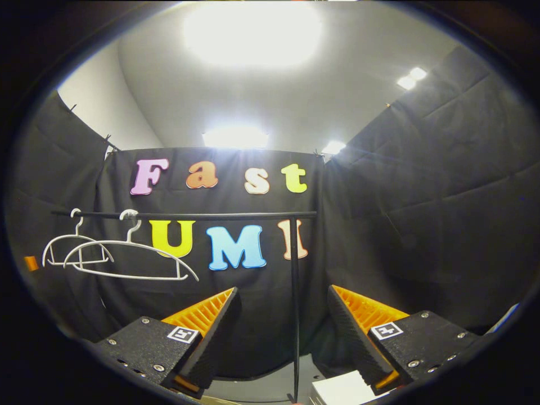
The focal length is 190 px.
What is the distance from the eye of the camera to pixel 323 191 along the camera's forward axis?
4.725 ft

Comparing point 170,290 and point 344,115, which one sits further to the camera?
point 344,115

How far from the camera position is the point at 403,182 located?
2.151 feet

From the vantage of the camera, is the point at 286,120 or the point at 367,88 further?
the point at 286,120

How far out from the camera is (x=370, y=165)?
2.992 ft

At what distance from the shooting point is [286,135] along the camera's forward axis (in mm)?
3650

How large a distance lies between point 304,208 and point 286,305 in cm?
83.5

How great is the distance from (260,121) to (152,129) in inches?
90.94

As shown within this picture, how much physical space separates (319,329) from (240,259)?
2.922 feet

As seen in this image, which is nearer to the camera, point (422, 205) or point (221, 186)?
point (422, 205)

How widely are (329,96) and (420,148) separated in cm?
254.3

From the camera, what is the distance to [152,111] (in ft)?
7.818

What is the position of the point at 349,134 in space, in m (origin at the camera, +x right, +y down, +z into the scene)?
(1.728, -1.745, 3.478)

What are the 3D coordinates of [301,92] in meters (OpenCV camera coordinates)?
(0.466, -1.986, 2.340)

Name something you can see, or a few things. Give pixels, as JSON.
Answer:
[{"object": "thin black post", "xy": [296, 310]}]

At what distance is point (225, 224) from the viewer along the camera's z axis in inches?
47.34

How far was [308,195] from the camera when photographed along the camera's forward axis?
1453 millimetres

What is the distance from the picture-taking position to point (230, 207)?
4.224ft
